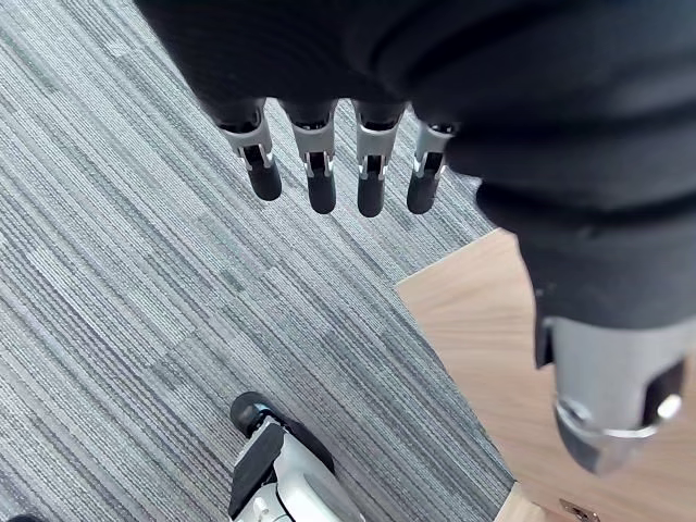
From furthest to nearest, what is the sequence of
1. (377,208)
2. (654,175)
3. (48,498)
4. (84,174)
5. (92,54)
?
(92,54), (84,174), (48,498), (377,208), (654,175)

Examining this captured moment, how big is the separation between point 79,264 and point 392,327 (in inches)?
20.53

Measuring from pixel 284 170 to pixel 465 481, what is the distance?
2.192 feet

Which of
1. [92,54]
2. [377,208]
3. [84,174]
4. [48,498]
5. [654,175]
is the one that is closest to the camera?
[654,175]

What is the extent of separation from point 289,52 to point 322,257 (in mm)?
568

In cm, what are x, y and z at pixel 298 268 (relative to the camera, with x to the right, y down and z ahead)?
(-10.9, -0.4, 60.6)

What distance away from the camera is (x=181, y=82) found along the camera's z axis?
24.47 inches

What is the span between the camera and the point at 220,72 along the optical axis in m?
0.07

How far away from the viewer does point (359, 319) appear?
61.4cm

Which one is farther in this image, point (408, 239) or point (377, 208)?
point (408, 239)

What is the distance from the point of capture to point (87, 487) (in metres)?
0.45

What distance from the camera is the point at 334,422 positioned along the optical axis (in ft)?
1.83

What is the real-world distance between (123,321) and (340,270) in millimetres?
358

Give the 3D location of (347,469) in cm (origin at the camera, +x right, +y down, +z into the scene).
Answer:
(-1.7, 33.0, 54.6)

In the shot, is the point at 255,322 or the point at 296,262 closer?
the point at 255,322

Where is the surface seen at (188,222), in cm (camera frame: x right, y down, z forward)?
(-29.1, -8.2, 56.8)

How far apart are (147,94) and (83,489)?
0.64 meters

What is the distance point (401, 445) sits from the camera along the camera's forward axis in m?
0.58

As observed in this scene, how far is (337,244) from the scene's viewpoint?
64.0cm

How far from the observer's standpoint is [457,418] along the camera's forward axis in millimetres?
618

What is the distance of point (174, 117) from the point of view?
60.2cm

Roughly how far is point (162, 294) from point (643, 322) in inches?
23.66

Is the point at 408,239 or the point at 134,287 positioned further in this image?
the point at 408,239
